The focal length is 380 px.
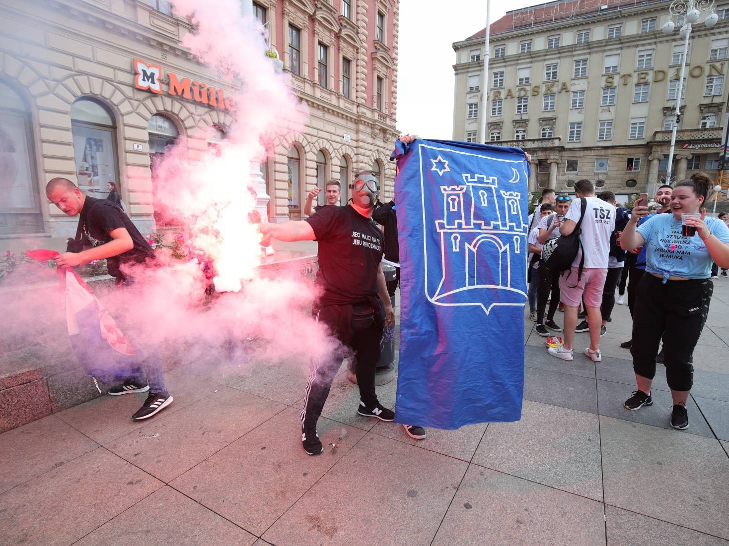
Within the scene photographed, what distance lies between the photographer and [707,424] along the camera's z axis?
3119 millimetres

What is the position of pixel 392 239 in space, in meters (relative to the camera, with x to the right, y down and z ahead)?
(0.32, -0.38, 4.32)

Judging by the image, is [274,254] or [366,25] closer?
[274,254]

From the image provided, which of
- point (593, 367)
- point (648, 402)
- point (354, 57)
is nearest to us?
point (648, 402)

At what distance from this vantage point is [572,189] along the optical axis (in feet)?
149

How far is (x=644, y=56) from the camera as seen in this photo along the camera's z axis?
4326cm

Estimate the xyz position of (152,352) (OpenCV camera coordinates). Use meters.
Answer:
(-1.79, 0.67, 3.18)

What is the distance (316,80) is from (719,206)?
35.9 m

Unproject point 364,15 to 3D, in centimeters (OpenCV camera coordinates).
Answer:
(0, -1087, 1605)

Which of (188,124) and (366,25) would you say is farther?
(366,25)

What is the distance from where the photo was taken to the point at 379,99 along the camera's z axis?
852 inches

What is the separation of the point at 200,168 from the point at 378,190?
349cm

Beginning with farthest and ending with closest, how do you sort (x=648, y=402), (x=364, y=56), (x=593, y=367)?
(x=364, y=56)
(x=593, y=367)
(x=648, y=402)

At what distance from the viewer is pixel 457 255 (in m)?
2.60

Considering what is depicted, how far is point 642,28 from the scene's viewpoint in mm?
43261

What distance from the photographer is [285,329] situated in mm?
4759

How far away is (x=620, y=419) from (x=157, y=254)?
4741 millimetres

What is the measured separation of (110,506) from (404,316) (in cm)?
207

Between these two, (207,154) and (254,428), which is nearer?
(254,428)

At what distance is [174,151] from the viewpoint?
11.8 meters

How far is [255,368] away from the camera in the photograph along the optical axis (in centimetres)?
407

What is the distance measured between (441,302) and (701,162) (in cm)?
5352

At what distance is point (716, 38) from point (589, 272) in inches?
2213
